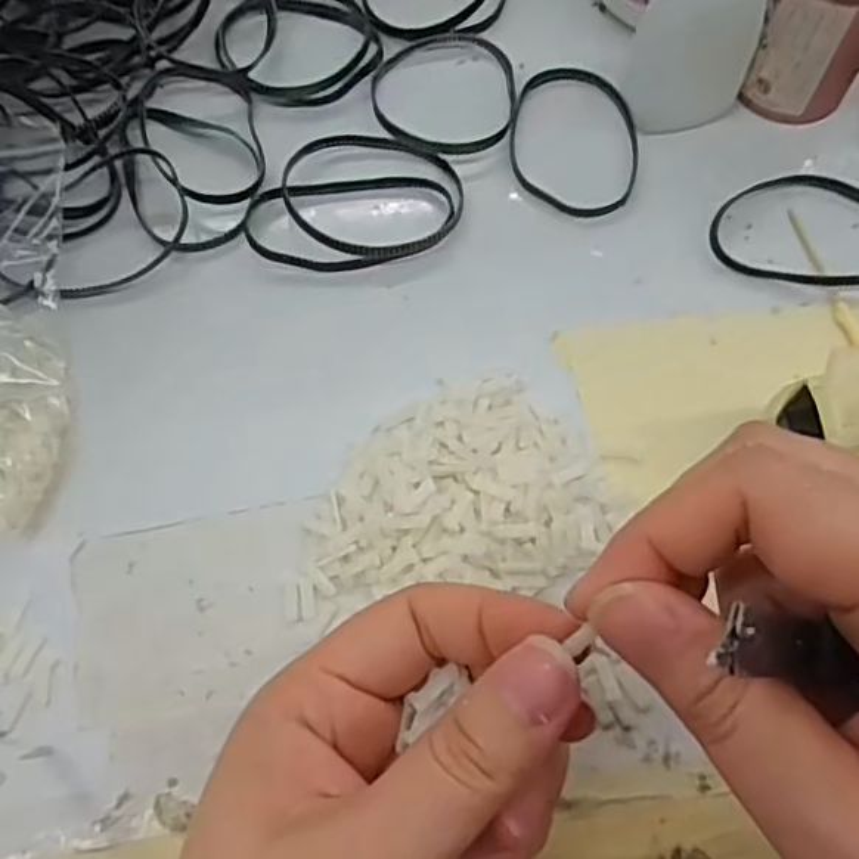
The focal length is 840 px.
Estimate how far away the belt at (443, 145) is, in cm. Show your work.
Opposite edges: (370, 94), (516, 94)
Physical span: about 5.6 cm
Span in pixels = 516 - 370 = 146 px
Distance = focal length * physical span / span in pixels = 840 * 5.6 / 146 = 32.2 cm
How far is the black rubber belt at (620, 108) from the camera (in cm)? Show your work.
Opposite edges: (573, 67), (574, 218)
Physical span: about 5.6 cm
Span in pixels = sqrt((574 - 573)^2 + (218 - 67)^2) = 151 px
Distance = focal length * physical span / span in pixels = 840 * 5.6 / 151 = 31.2 cm
